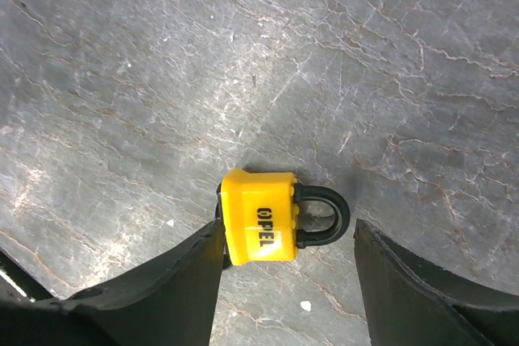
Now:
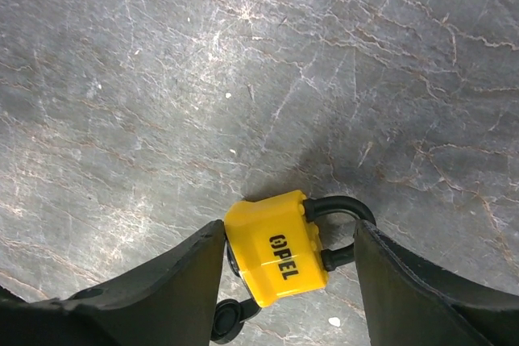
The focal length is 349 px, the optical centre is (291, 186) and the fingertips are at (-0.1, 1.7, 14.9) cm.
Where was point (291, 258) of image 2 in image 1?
[271, 230]
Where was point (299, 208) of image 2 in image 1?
[290, 189]
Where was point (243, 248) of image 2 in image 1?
[233, 211]
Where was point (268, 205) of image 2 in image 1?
[263, 179]
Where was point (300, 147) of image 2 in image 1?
[290, 132]
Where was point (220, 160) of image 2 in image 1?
[221, 138]
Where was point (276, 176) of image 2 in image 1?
[267, 156]
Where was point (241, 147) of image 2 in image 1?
[240, 127]
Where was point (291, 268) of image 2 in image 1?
[269, 238]
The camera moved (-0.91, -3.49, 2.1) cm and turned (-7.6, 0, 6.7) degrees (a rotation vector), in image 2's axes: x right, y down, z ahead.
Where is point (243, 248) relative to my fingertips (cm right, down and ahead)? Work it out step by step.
Match in image 1: (233, 211)
Lens distortion: small
Corrected for the turn = (233, 211) rotated by (7.6, 0, -6.7) degrees = (234, 171)
Parallax in y = 171 - 248 = -77 px
Pixels from centre = 171 - 186 = -15 px
Depth = (focal length × move down - pixels from centre × move ahead) / parallax = (349 × (-3.49) - (-15) × 2.1) / (-77) = (-1218.01 - (-31.5)) / (-77) = -1186.51 / (-77) = 15.4 cm
Right of the camera = (x - centre x) × depth / focal length = (243 - 291) × 15.4 / 349 = -2.1 cm
Down from the camera = (y - centre y) × depth / focal length = (248 - 186) × 15.4 / 349 = 2.7 cm
Offset = (right, down, depth) - fingertips = (-2.1, 2.7, 15.4) - (-0.1, 1.7, 14.9) = (-2.0, 1.0, 0.5) cm
Would the fingertips close on that exact spot? maybe
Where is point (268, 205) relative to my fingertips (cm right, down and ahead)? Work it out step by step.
Match in image 1: (263, 179)
Lens distortion: small
Corrected for the turn = (263, 179) rotated by (7.6, 0, -6.7) degrees = (259, 136)
Parallax in y = 136 - 205 = -69 px
Pixels from centre = 136 - 186 = -50 px
Depth = (focal length × move down - pixels from centre × move ahead) / parallax = (349 × (-3.49) - (-50) × 2.1) / (-69) = (-1218.01 - (-105)) / (-69) = -1113.01 / (-69) = 16.1 cm
Right of the camera = (x - centre x) × depth / focal length = (268 - 291) × 16.1 / 349 = -1.1 cm
Down from the camera = (y - centre y) × depth / focal length = (205 - 186) × 16.1 / 349 = 0.9 cm
Offset = (right, down, depth) - fingertips = (-1.1, 0.9, 16.1) - (-0.1, 1.7, 14.9) = (-1.0, -0.8, 1.2) cm
Would the fingertips close on that exact spot? maybe
